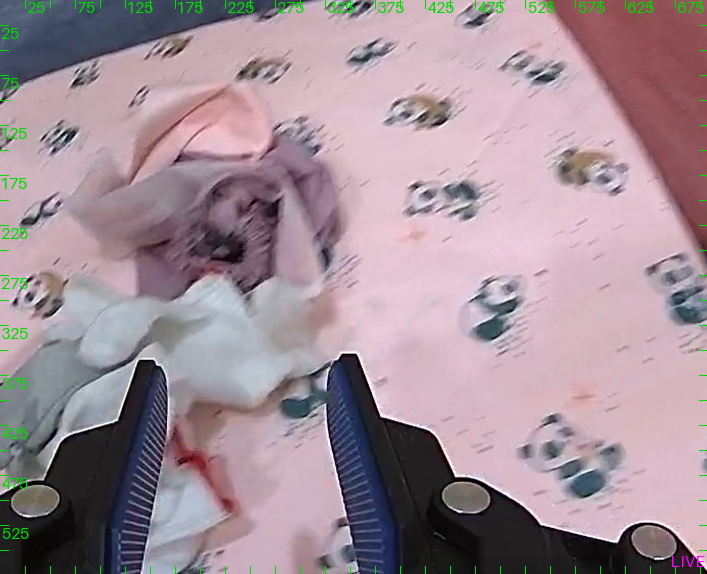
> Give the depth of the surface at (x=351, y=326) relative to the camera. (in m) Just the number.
0.267
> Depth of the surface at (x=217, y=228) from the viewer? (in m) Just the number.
0.259
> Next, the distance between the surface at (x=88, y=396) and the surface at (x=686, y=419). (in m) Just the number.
0.222
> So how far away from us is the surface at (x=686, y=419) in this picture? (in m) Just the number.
0.213
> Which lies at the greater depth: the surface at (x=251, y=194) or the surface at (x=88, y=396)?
surface at (x=251, y=194)
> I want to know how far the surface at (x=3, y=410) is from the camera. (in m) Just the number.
0.226
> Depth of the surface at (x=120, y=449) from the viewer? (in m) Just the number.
0.089
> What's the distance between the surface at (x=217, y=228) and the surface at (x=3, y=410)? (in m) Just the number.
0.118
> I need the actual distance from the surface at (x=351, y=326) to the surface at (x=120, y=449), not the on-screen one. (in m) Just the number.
0.181
